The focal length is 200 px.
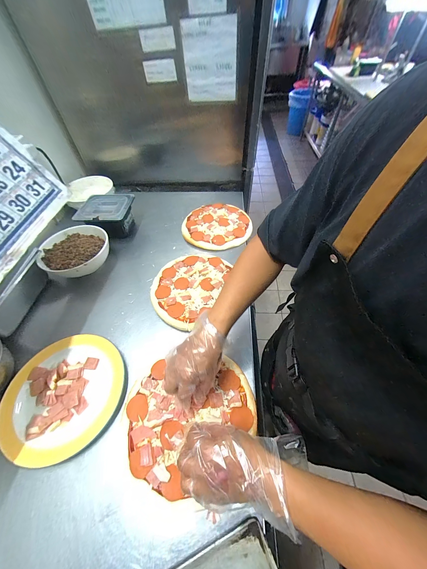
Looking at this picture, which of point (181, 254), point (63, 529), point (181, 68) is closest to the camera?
point (63, 529)

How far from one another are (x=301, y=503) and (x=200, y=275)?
48.8 cm

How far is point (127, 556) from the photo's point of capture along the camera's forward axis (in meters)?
0.314

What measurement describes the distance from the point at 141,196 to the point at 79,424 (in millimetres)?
858

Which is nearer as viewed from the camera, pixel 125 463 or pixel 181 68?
pixel 125 463

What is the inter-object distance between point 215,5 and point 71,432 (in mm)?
1210

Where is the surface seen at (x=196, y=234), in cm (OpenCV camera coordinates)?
(-6.0, -17.9, 73.0)

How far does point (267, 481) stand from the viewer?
10.25 inches

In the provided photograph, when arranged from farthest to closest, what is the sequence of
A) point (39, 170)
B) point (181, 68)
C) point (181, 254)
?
1. point (181, 68)
2. point (181, 254)
3. point (39, 170)

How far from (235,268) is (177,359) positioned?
198 mm

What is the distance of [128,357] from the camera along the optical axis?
49.4 cm

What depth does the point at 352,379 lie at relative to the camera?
22.1cm

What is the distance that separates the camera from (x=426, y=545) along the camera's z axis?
199 mm

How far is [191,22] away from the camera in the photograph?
635 mm

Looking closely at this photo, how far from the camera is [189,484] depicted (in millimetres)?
287

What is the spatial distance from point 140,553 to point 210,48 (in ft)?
4.054

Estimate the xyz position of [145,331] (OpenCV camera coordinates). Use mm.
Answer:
(-180, 124, 537)

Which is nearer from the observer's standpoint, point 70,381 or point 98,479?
point 98,479

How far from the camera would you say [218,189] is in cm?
97.7

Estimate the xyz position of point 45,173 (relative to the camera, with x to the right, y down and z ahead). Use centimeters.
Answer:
(-35.8, -23.7, 43.7)

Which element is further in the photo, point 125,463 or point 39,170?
point 39,170

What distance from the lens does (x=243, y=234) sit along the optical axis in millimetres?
739

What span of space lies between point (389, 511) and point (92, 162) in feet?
4.421
